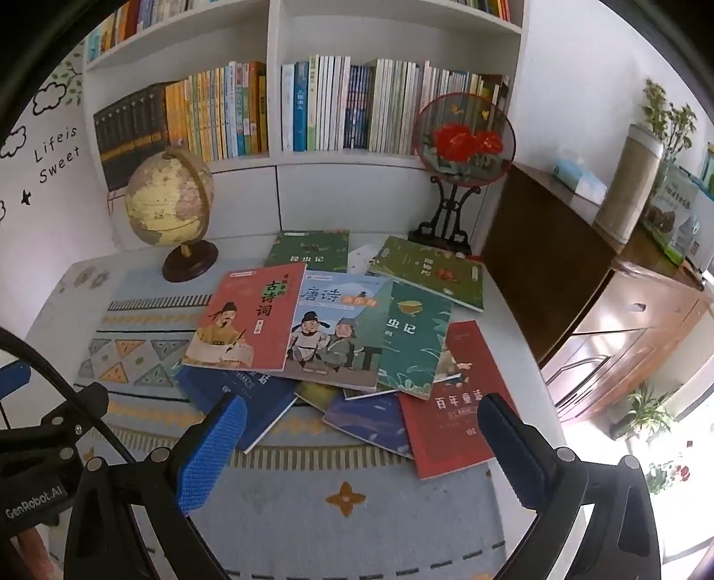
In this picture, how far from the camera is the table at pixel (497, 316)?
a: 69.1 centimeters
b: 149.3 centimeters
c: 101.6 centimeters
d: 47.0 centimeters
=> d: 47.0 centimeters
What is the distance between the camera and the dark wooden cabinet at pixel (549, 267)?
a: 12.2 centimeters
b: 27.6 centimeters
c: 41.4 centimeters
d: 18.4 centimeters
=> c: 41.4 centimeters
Quick one: depth of the point at (394, 517)?
a: 59.9 centimeters
b: 38.4 centimeters
c: 24.6 centimeters
=> c: 24.6 centimeters
I'm wondering how far the point at (158, 444) is from the point at (421, 368).
a: 38.0 centimeters
b: 25.9 centimeters
=> a: 38.0 centimeters
